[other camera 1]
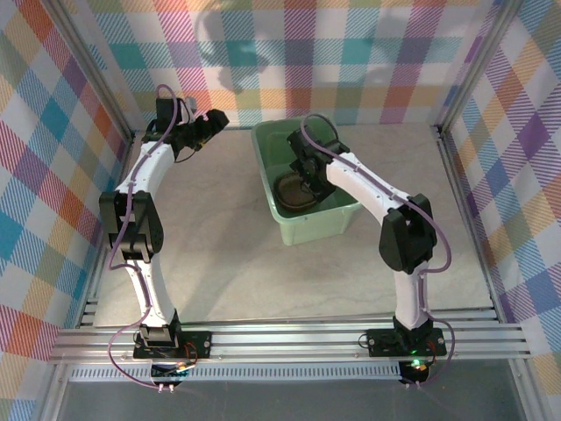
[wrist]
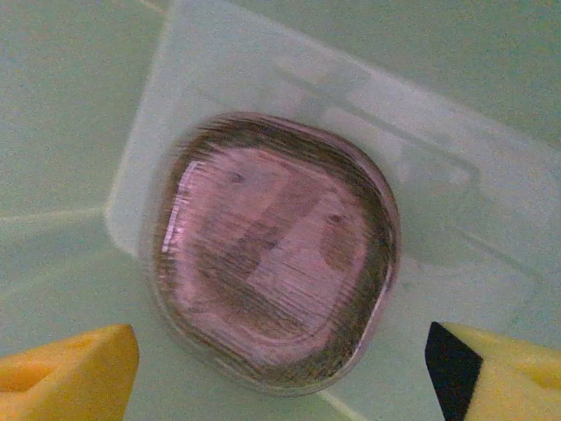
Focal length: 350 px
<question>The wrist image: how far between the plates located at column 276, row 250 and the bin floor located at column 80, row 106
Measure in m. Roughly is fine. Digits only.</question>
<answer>0.15</answer>
